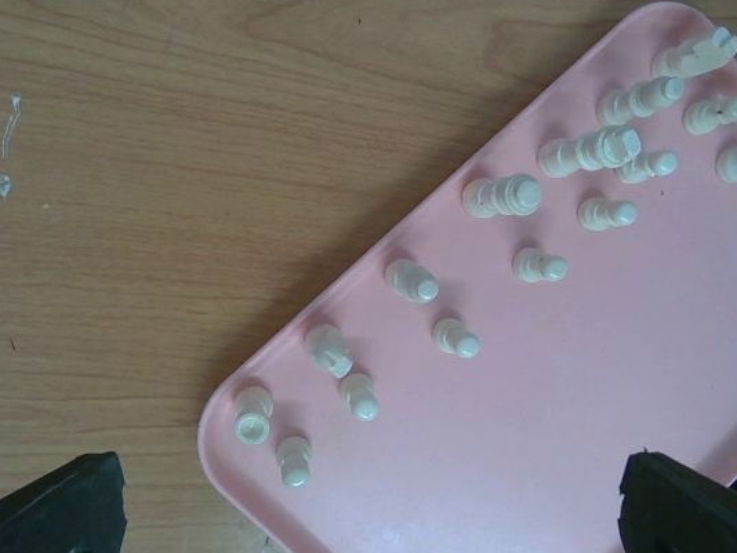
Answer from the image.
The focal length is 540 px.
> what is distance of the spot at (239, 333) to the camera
9.3 in.
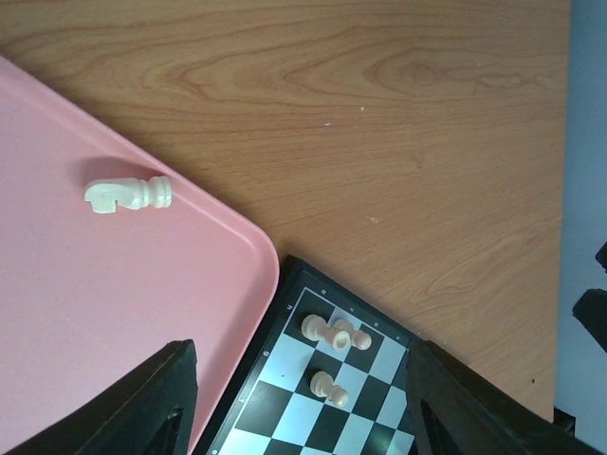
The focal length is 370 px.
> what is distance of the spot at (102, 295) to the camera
7.3 in.
